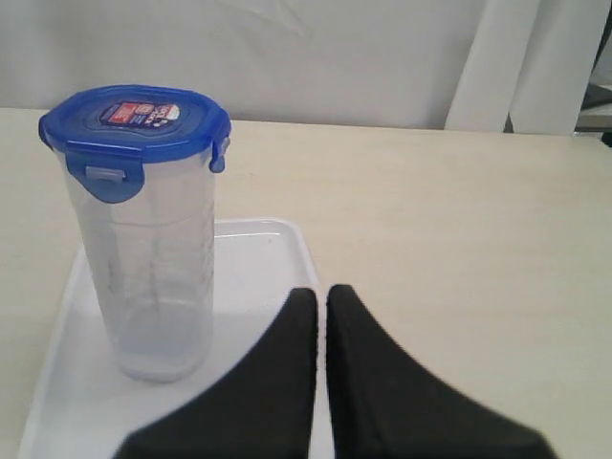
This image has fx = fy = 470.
What's the z-distance of the tray @ 259,259 from the camera in cm?
=> roughly 43 centimetres
What's the z-distance of the spot at pixel 371,69 from the camera in cm?
=> roughly 69 centimetres
What's the z-distance of the spot at pixel 371,120 from the camera in cm?
=> roughly 73 centimetres
What's the z-distance of the spot at pixel 127,307 from the camera in cm?
=> roughly 28 centimetres
What's the z-distance of the spot at pixel 532,123 from the camera in cm?
=> roughly 73 centimetres
What's the z-distance of the spot at pixel 365,75 from the camera in cm?
=> roughly 69 centimetres
Which is closer to the camera if you compare the spot at pixel 544,379 and the spot at pixel 585,110?
=> the spot at pixel 544,379
